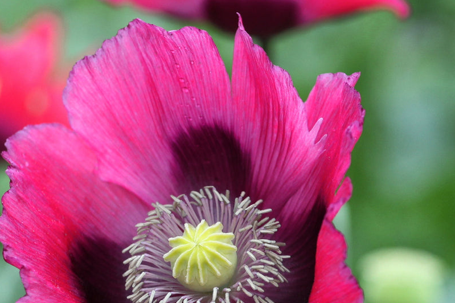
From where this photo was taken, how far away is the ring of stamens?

13.6 in

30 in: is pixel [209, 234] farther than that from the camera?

no

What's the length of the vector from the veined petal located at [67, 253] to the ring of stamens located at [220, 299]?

1.6 in

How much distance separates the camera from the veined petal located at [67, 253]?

13.1 in

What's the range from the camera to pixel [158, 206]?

13.7 in

